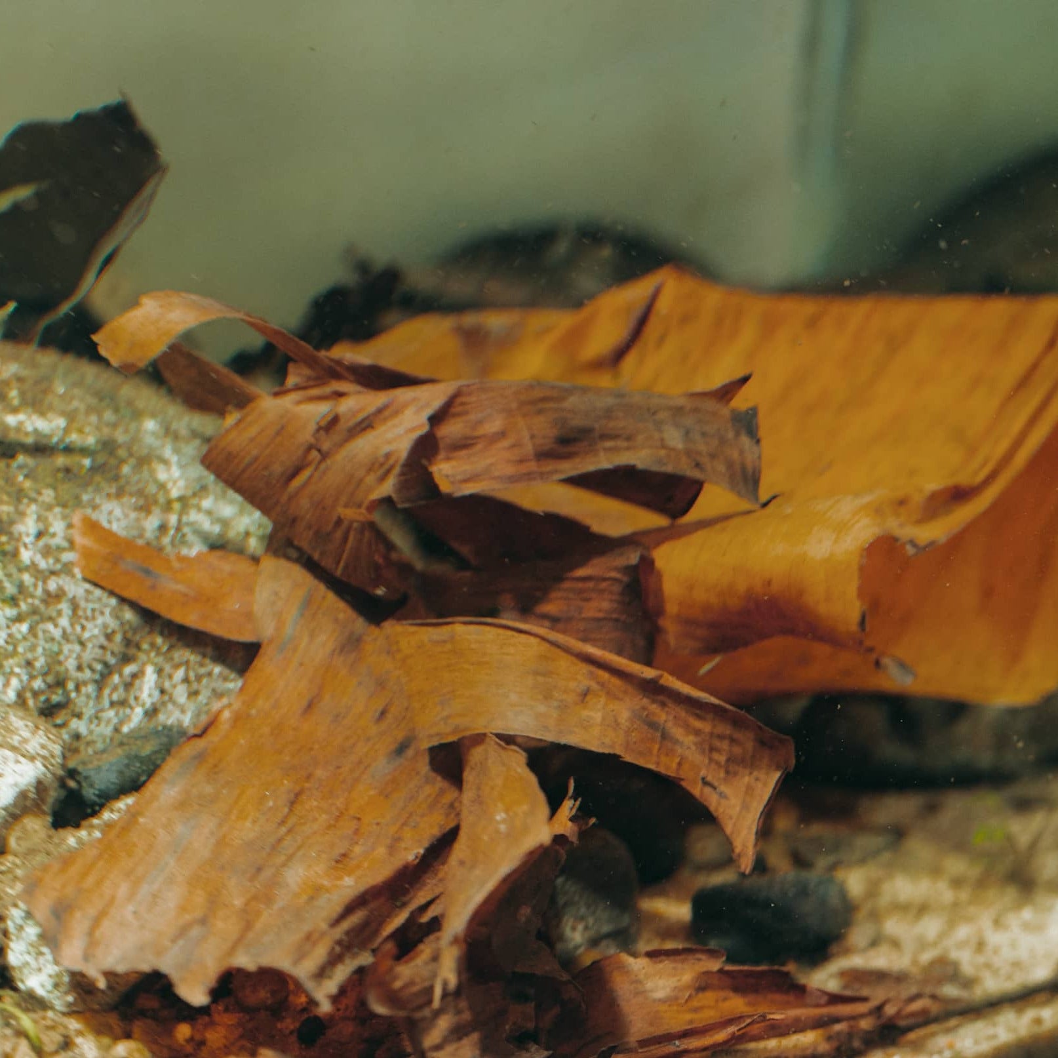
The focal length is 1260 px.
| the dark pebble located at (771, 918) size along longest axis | 3.1 cm |
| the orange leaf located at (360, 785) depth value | 21.4 cm |
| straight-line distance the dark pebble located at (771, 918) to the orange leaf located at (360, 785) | 8.6 cm |
